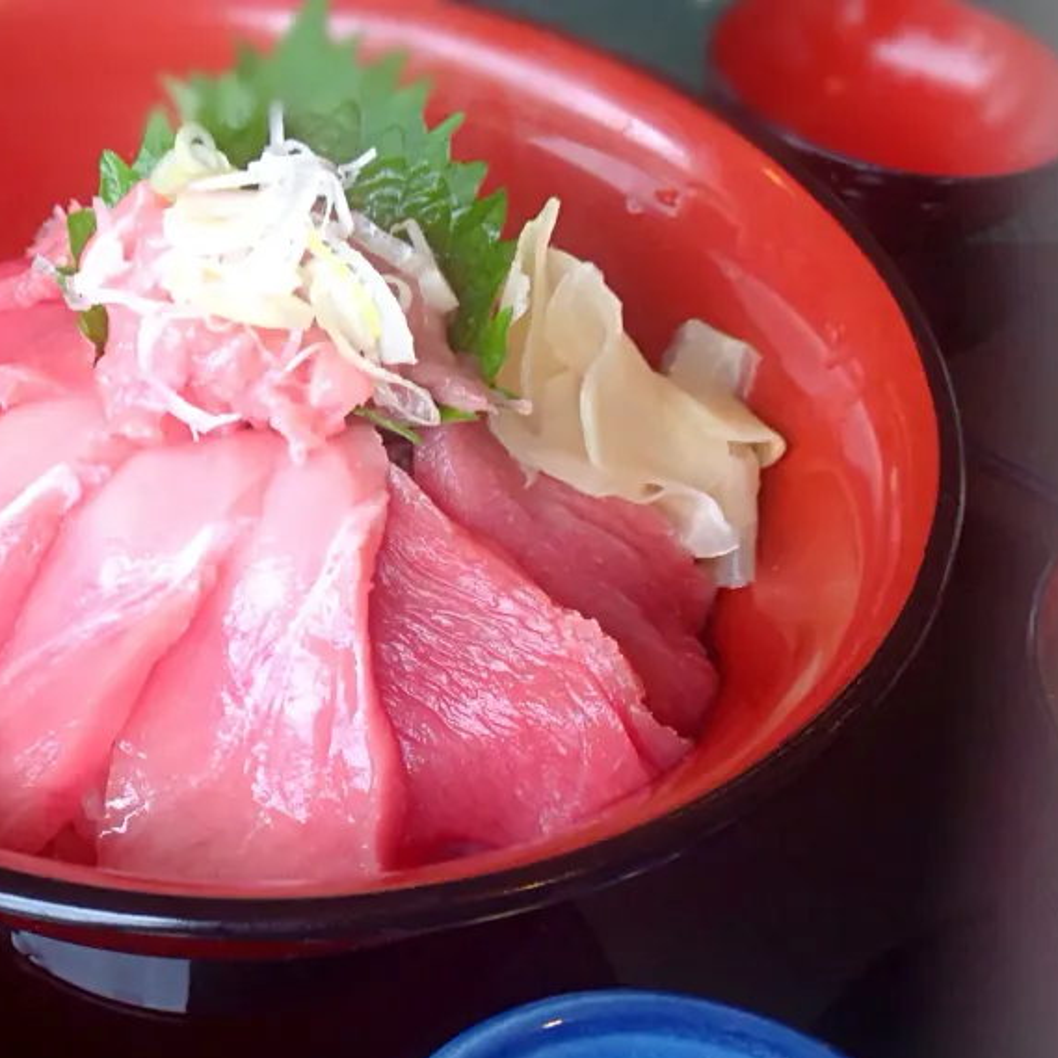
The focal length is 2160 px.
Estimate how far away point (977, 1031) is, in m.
0.30
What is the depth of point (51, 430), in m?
0.29
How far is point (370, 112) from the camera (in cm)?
30.1
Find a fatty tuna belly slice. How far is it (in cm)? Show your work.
Pixel: (270, 701)
Endpoints: (214, 880), (359, 430)
Span in the image = √((359 - 214)² + (880 - 430)²) = 473 px
True span ≈ 6.0 cm
Depth = focal length × true span / span in the image = 2160 × 6.0 / 473 = 27.4 cm
